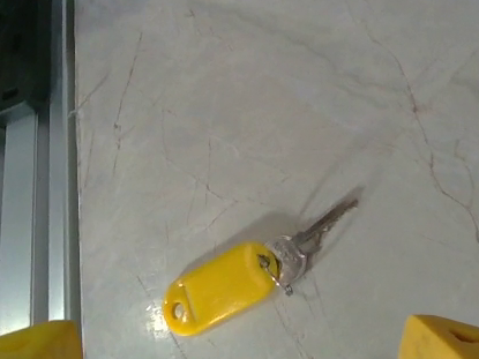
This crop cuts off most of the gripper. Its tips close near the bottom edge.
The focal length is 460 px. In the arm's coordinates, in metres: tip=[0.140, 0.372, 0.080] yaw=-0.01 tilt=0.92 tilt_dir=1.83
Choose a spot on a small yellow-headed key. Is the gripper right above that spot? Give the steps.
Small yellow-headed key: pixel (218, 290)
Where the gripper would land: (305, 354)
Gap right in the picture ~ -0.029 m
Gap up in the picture ~ 0.023 m
Picture right, in the arm's axes = (cos(yaw), sin(yaw)) = (cos(-0.01), sin(-0.01)) = (1.000, -0.010)
Picture up, in the arm's axes = (-sin(yaw), cos(yaw)) = (0.010, 1.000)
Move = gap right * picture right + gap up * picture up = -0.029 * (1.000, -0.010) + 0.023 * (0.010, 1.000) = (-0.029, 0.023) m
Target = tip + move = (0.140, 0.372) + (-0.029, 0.023) = (0.111, 0.395) m
Distance to move = sqrt((-0.029)**2 + 0.023**2) = 0.037 m
Lined up (within 0.02 m)? 0.037 >= 0.02, so no
